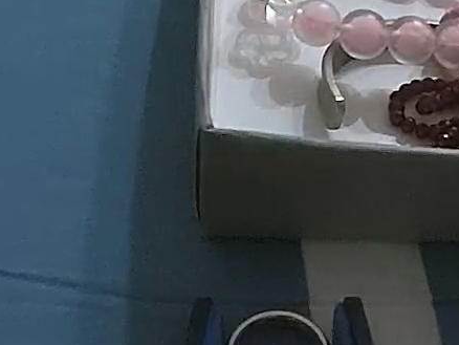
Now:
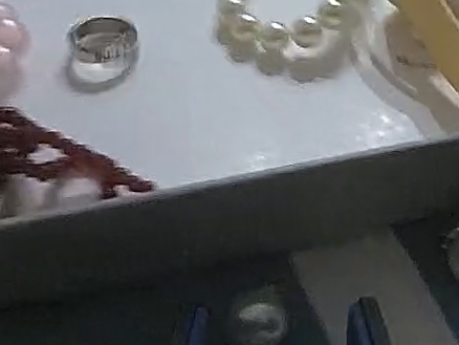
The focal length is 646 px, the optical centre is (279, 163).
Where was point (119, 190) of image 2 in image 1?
out of view
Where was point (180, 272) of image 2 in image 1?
out of view
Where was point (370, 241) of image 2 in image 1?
out of view
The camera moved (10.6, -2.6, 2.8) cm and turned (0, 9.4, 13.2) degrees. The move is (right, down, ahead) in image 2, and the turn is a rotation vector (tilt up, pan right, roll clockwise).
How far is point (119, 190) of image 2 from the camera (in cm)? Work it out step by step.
Match in image 1: out of view, so can't triangulate
Estimated depth ≈ 15.2 cm
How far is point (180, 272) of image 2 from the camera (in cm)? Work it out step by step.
Match in image 1: out of view, so can't triangulate
Estimated depth ≈ 14.0 cm
